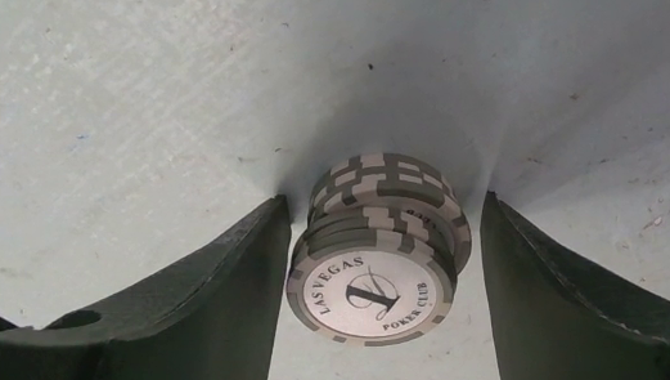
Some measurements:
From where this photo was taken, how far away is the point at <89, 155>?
147 millimetres
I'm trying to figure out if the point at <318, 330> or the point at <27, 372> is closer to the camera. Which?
the point at <27, 372>
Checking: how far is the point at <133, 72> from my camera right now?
130 millimetres
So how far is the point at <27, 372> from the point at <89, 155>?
108 millimetres
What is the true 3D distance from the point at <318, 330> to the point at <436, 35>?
78 millimetres
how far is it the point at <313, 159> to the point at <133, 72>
47 millimetres
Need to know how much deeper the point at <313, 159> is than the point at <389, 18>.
27 millimetres
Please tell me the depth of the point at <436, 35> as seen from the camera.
118 millimetres
